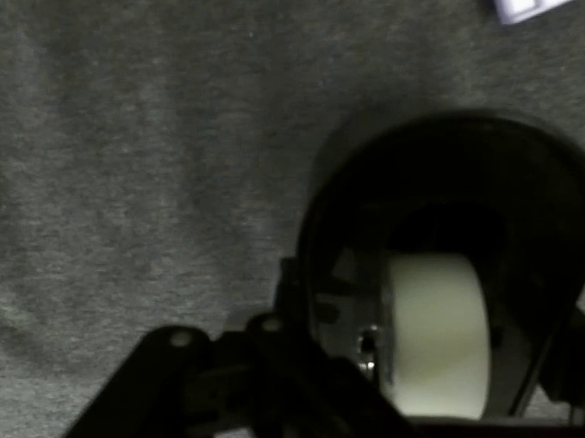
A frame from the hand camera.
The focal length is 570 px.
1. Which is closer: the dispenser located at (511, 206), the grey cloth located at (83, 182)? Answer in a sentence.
It's the dispenser.
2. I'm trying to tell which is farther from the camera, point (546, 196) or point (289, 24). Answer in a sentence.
Point (289, 24) is further away.
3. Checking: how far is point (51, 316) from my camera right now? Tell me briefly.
Approximately 22cm.
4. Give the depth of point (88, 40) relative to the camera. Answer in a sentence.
I'd say 18cm.
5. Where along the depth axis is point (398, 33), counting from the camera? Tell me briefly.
18cm.
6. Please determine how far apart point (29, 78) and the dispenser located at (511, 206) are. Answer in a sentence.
It comes to 15cm.
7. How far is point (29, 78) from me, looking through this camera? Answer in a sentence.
It's 18cm away.
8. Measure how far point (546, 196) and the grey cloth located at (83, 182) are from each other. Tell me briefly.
Close to 15cm.
